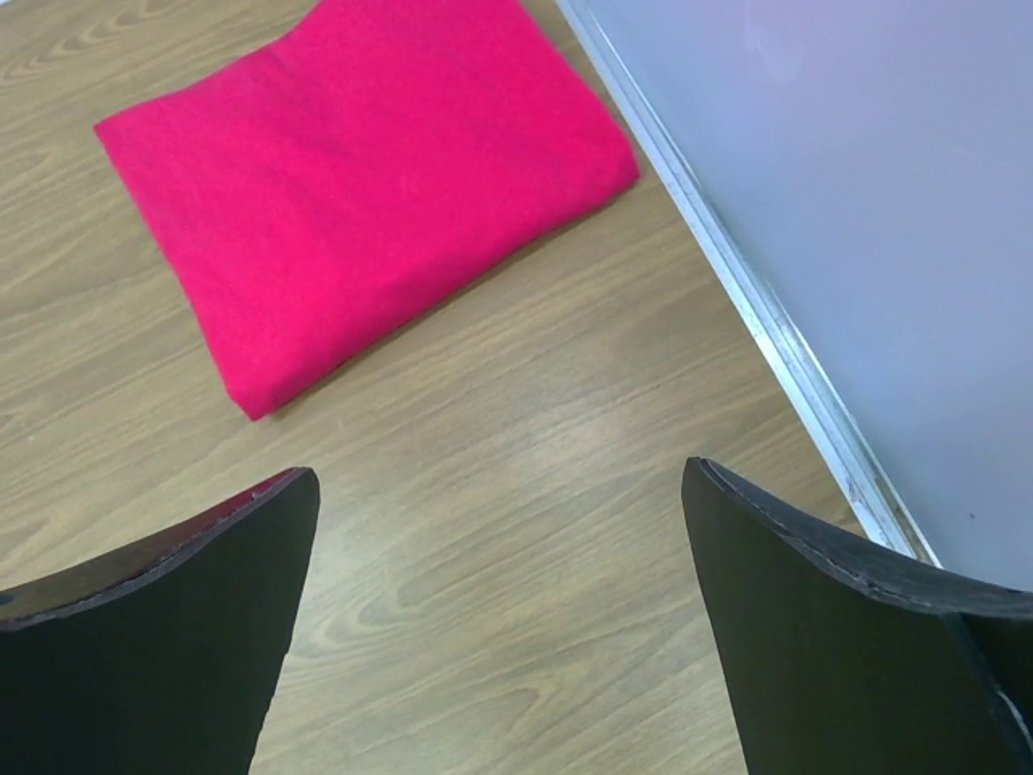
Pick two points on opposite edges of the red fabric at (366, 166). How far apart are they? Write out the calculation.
True size ~ 26.6 cm
Endpoints: (175, 272), (563, 59)
Size in pixels = sqrt((563 - 175)**2 + (272 - 59)**2) = 443 px
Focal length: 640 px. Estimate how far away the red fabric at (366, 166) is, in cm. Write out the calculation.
Distance = focal length * true size / size in pixels = 640 * 26.6 / 443 = 38.4 cm
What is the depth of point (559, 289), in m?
0.385
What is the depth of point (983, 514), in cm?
31.2
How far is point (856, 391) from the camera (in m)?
0.358
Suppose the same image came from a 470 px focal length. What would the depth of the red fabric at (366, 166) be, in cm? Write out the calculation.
Distance = focal length * true size / size in pixels = 470 * 26.6 / 443 = 28.2 cm
